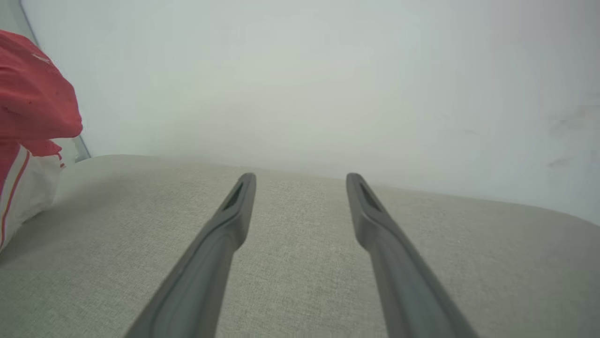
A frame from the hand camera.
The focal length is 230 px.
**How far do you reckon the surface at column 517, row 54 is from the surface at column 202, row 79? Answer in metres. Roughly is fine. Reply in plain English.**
Measured in 3D, the distance from the surface at column 517, row 54 to the surface at column 202, row 79 is 0.68 m.

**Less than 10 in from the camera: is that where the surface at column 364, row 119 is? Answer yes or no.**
No

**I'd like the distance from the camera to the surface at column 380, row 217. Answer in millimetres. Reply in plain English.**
Seen from the camera, the surface at column 380, row 217 lies at a depth of 79 mm.

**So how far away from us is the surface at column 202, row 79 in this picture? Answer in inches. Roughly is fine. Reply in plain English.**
Looking through the camera, the surface at column 202, row 79 is about 23 in away.

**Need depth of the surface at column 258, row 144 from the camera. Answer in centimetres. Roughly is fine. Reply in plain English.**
The distance from the camera to the surface at column 258, row 144 is 64 cm.

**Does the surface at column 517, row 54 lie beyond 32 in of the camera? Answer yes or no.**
No

